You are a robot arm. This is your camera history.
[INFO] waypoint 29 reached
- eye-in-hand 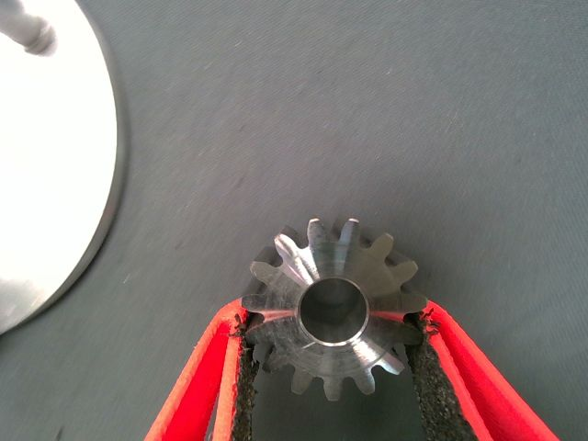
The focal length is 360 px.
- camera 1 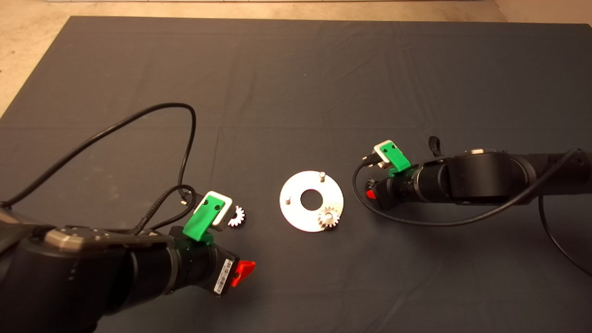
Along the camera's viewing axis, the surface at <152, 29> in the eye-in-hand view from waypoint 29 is 11.1 cm out.
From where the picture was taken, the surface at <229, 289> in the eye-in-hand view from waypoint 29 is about 11.4 cm away.
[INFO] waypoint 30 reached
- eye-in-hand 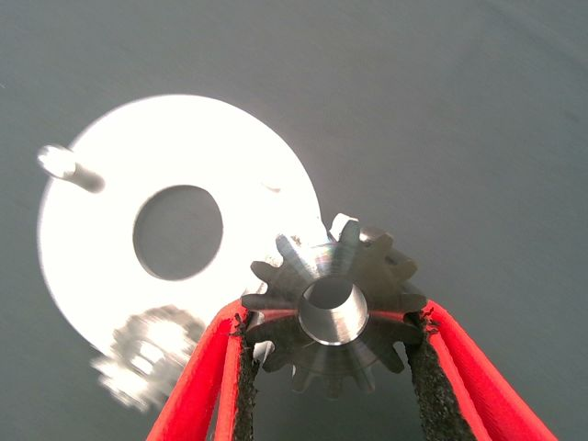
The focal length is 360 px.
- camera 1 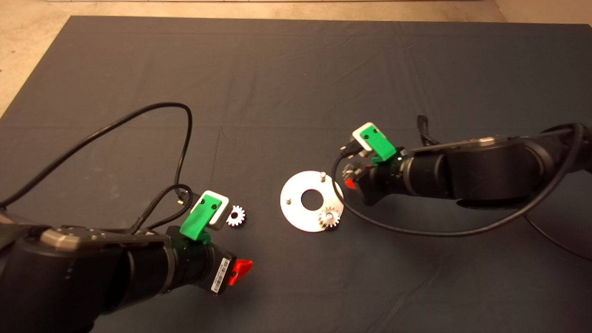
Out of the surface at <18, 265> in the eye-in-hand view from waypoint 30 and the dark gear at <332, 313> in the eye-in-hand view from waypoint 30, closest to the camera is the dark gear at <332, 313> in the eye-in-hand view from waypoint 30.
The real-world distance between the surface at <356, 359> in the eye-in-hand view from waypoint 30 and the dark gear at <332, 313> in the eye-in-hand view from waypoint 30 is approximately 1.3 cm.
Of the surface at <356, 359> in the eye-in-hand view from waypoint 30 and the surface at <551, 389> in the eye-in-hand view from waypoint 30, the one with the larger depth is the surface at <551, 389> in the eye-in-hand view from waypoint 30.
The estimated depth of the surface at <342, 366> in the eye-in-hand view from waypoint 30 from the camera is 8.0 cm.
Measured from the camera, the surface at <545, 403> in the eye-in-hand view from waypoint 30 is 16.9 cm away.
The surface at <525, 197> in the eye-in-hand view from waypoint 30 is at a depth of 17.7 cm.
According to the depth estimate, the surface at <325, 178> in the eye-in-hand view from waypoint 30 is 17.9 cm from the camera.
